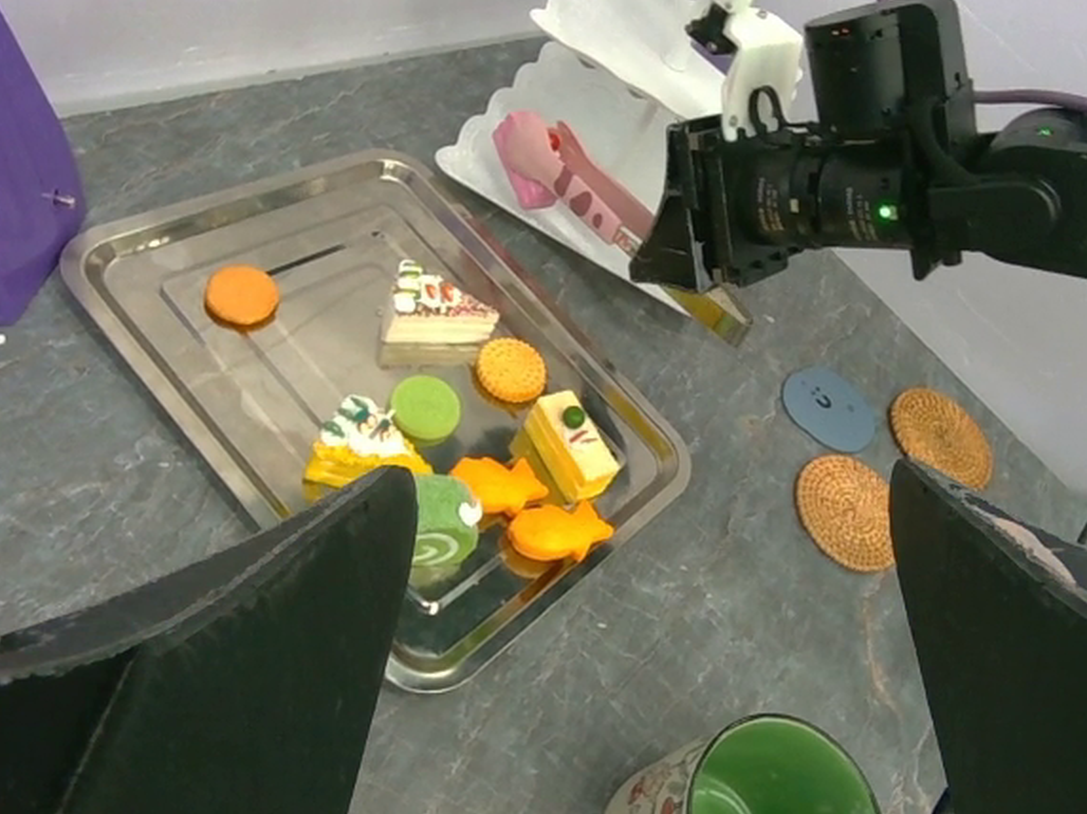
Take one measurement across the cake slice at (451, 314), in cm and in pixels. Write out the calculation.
Physical size ≈ 6.9 cm
Edges: (392, 300), (495, 325)
Size in pixels = √((495 − 392)² + (325 − 300)²) = 106 px
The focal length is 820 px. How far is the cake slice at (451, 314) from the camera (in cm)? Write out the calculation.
Depth = focal length × physical size / size in pixels = 820 × 6.9 / 106 = 53.4 cm
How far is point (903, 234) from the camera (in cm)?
41.0
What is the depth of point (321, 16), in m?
0.652
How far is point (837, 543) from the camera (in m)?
0.603
